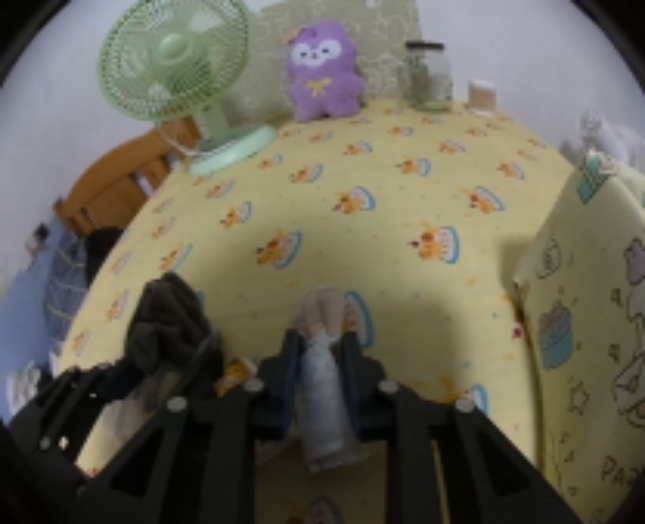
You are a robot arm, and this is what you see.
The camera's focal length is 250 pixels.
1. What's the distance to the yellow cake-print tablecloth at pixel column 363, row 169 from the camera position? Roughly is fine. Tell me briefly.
Looks like 238 mm.
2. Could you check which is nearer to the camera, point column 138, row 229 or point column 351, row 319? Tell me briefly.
Point column 351, row 319 is the nearer one.
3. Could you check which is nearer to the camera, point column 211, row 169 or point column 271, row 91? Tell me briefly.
Point column 211, row 169 is in front.
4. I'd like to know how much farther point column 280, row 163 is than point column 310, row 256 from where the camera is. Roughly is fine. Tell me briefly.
I'd say 114 mm.
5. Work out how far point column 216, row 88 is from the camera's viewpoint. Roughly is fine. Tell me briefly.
244 mm.
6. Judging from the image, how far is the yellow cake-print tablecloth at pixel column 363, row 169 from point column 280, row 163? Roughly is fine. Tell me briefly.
That's roughly 113 mm.
